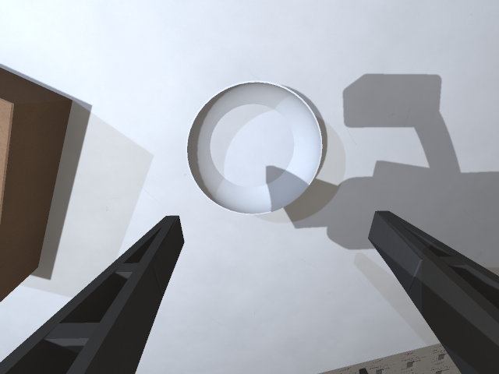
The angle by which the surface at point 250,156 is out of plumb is 90 degrees.
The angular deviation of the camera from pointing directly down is 24 degrees.
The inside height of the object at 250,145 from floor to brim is 1 inch.
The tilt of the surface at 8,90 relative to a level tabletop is 90 degrees.
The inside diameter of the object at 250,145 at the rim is 4 inches.
